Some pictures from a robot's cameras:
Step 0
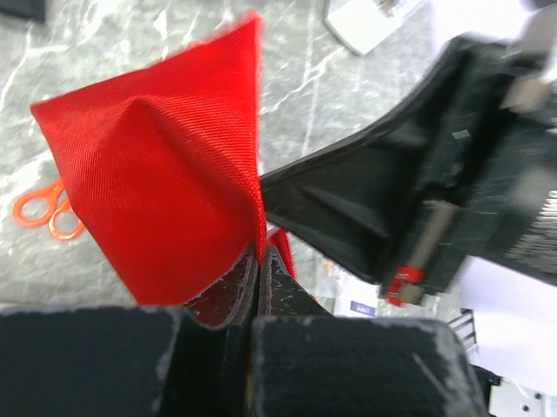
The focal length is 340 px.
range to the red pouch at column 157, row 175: 14.5 cm.
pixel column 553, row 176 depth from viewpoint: 11.1 cm.
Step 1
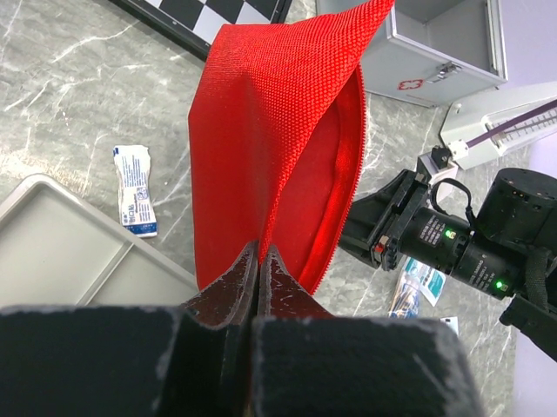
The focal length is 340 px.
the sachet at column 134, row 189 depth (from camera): 30.4 cm.
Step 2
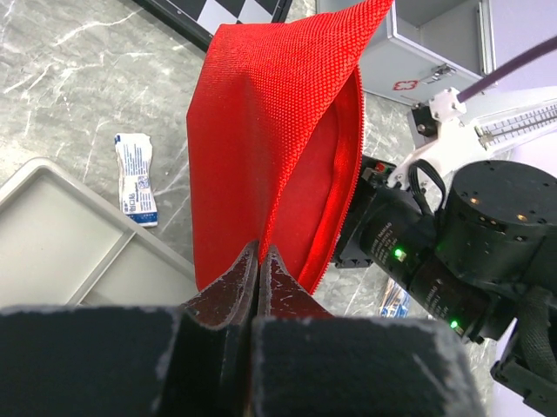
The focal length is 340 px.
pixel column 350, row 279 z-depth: 46.2 cm.
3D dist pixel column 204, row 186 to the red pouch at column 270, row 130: 8.4 cm.
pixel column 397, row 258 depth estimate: 25.5 cm.
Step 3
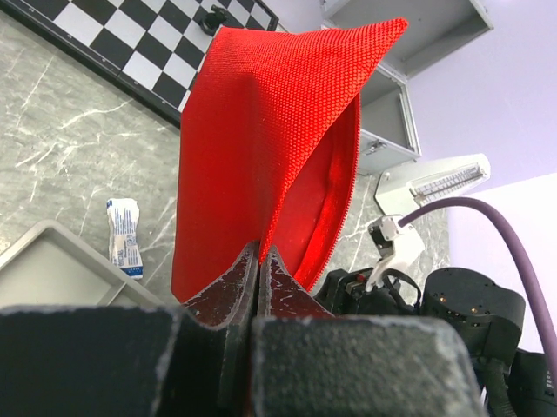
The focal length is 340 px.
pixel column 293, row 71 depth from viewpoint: 12.3 cm.
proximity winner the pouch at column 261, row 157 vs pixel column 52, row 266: The pouch at column 261, row 157.
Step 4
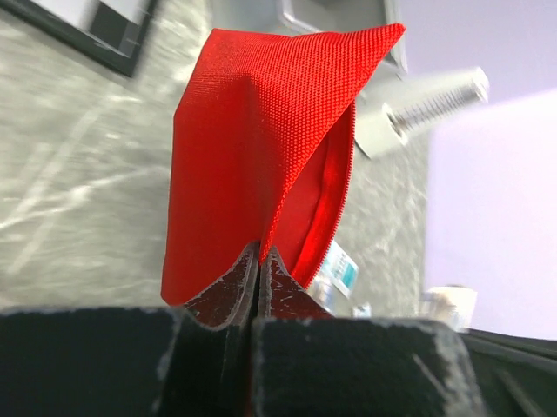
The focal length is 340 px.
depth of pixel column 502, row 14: 57.7 cm.
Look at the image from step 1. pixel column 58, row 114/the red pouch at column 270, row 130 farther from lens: Pixel column 58, row 114.
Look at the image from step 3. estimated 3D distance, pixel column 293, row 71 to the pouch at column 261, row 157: 3.3 cm.
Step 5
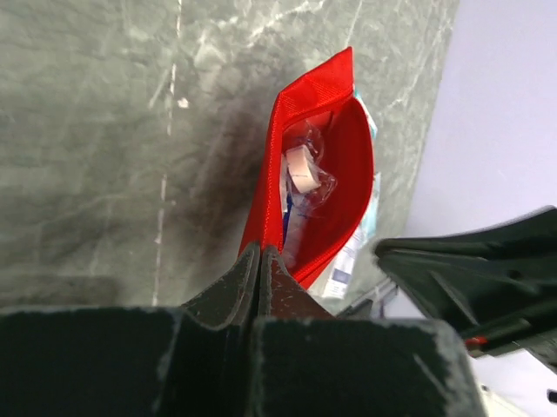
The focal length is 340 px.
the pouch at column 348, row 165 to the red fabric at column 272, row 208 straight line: 9.8 cm.
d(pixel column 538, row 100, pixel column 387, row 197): 32.7 cm.
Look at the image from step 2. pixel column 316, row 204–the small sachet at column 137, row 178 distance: 18.6 cm.
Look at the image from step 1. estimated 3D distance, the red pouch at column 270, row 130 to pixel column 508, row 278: 29.9 cm.
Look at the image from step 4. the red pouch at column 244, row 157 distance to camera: 14.1 cm.
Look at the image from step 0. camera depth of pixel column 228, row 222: 14.5 cm.
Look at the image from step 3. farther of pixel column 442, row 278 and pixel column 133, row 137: Pixel column 133, row 137.
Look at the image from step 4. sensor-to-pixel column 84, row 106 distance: 29.4 cm.
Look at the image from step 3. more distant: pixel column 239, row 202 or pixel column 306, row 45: Pixel column 239, row 202.
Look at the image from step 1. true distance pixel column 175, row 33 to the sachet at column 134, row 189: 15.5 cm.
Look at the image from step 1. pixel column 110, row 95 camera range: 30.7 cm.
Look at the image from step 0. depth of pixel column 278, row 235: 17.9 cm.
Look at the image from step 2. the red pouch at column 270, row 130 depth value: 13.0 cm.
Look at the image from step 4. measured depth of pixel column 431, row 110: 52.5 cm.
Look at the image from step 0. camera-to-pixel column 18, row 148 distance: 25.1 cm.
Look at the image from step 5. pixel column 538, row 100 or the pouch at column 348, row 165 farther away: Pixel column 538, row 100.
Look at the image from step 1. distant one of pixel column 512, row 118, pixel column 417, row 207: Pixel column 512, row 118.
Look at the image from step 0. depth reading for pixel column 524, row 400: 38.0 cm.
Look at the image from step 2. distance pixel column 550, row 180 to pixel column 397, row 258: 10.7 cm.
